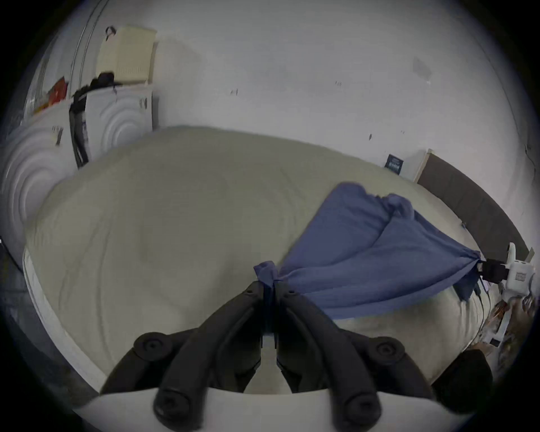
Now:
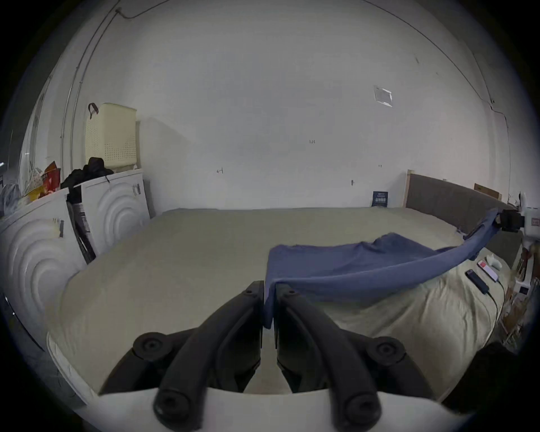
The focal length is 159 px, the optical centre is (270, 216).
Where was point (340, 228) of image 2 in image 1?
[349, 168]
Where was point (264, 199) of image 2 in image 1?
[275, 128]
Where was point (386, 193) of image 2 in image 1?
[401, 161]
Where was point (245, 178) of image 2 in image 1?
[260, 103]
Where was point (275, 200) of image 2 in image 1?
[287, 131]
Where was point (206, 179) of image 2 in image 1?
[218, 98]
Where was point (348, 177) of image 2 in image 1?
[367, 130]
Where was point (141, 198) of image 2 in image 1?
[147, 112]
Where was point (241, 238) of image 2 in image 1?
[243, 149]
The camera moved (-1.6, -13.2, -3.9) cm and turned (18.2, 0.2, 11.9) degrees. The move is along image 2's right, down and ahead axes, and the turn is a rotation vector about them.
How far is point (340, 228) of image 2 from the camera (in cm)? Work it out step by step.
In image 1: (349, 168)
Lens distortion: too large to triangulate
Depth by eye ≈ 73.2 cm
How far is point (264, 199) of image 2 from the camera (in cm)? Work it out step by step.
In image 1: (275, 128)
Lens distortion: too large to triangulate
Depth by eye ≈ 112.0 cm
